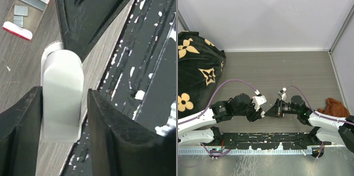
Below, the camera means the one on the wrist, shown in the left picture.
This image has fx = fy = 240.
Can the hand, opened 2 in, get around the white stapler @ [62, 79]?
Yes.
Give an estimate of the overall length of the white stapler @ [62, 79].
Approx. 2.4 in.
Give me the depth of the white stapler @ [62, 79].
Approx. 5.0 in.
